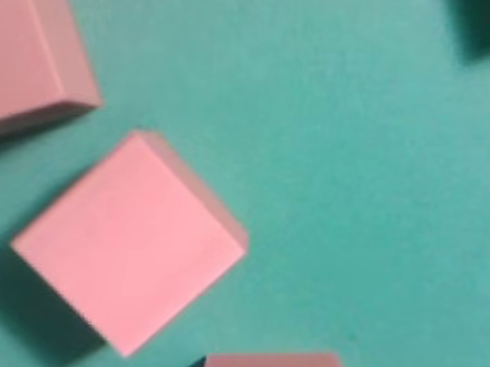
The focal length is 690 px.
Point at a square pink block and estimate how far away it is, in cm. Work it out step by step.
Pixel: (139, 237)
Edges: (79, 182), (187, 304)
Apparent span = √((187 - 79)² + (304 - 182)²) = 163 px
Real span ≈ 2.9 cm
Distance from the camera = focal length × real span / apparent span = 690 × 2.9 / 163 = 12.3 cm
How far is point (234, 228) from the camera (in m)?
0.138
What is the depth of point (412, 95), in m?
0.151
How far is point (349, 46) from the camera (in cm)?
14.8
